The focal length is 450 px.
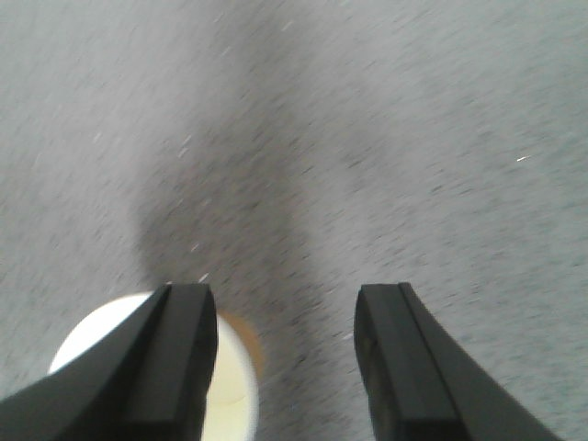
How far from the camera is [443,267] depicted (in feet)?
1.02

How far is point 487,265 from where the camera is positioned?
1.014ft

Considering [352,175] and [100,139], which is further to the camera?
[100,139]

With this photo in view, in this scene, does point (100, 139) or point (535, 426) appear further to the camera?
point (100, 139)

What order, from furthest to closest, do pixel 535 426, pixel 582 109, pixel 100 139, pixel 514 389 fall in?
pixel 100 139 → pixel 582 109 → pixel 514 389 → pixel 535 426

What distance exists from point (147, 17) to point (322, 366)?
310mm

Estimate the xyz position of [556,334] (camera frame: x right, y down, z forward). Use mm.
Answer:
(177, 86, 296)

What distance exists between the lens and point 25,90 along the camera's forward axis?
1.245ft

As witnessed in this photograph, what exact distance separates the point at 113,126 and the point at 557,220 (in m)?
0.33

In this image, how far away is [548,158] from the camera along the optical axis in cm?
31.9

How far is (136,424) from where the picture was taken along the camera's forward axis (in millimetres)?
68

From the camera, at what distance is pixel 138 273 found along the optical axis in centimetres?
33.5

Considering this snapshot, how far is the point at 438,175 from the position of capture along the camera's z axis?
326mm

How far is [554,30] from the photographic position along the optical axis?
339mm

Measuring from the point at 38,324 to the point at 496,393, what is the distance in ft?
1.12

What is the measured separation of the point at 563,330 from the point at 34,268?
1.223 feet

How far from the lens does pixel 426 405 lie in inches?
2.82

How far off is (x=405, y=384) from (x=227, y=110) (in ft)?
0.99

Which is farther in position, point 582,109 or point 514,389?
point 582,109

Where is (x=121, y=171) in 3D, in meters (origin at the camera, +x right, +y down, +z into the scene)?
(-0.125, -0.024, 0.354)

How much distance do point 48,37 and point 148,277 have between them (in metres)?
0.23

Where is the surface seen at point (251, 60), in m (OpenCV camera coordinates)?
(-0.025, -0.114, 0.363)

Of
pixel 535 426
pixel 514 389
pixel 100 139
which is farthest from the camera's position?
pixel 100 139
